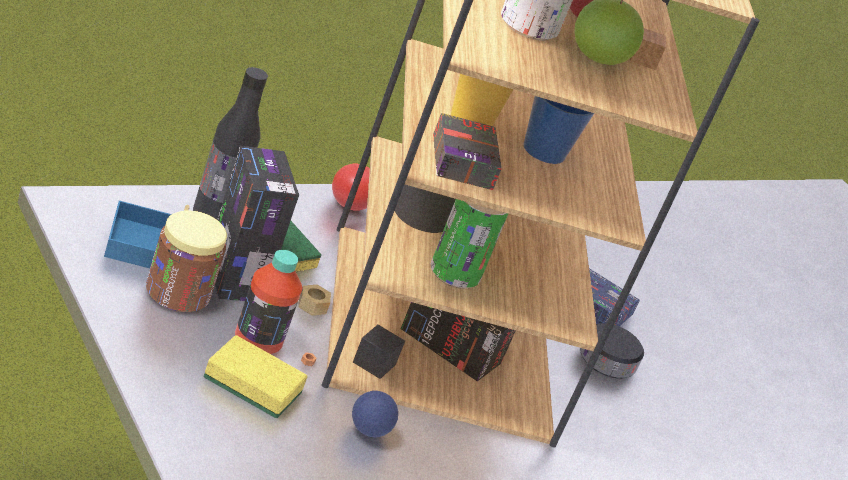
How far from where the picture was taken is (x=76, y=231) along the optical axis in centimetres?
225.5

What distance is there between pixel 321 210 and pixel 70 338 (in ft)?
2.654

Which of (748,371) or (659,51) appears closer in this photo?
(659,51)

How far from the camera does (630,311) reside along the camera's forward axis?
2492 millimetres

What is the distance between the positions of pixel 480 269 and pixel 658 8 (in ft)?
1.392

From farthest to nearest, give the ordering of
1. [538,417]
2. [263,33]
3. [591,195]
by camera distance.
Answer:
[263,33]
[538,417]
[591,195]

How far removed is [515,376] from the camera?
7.512 feet

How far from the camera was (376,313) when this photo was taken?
7.566ft

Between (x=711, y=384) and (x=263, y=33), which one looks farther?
(x=263, y=33)

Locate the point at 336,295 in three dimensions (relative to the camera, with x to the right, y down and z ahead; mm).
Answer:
(-118, 75, 2311)

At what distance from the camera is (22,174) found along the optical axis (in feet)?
11.338

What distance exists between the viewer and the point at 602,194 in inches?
83.00

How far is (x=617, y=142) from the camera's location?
2.234 meters

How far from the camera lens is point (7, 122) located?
3590mm

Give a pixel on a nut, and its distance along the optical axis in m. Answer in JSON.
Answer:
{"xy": [314, 300], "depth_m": 2.263}

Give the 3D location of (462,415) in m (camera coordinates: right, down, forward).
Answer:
(0.049, 0.223, 2.185)

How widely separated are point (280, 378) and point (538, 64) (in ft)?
1.621

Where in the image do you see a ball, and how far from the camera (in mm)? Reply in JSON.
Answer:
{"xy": [375, 413], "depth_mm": 2069}

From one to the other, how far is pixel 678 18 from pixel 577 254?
3043mm
